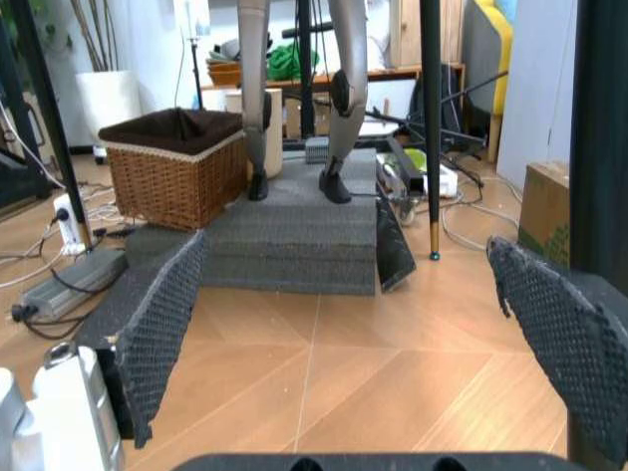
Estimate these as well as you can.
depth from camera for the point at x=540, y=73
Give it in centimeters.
124.3 centimeters
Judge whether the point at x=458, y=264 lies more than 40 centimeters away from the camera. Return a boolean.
true
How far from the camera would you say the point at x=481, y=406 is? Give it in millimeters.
560 millimeters
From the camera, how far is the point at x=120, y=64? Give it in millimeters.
2530 millimeters
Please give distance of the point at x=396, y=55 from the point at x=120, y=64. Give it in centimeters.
213.5 centimeters
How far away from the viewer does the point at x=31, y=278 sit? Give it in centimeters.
103.7 centimeters
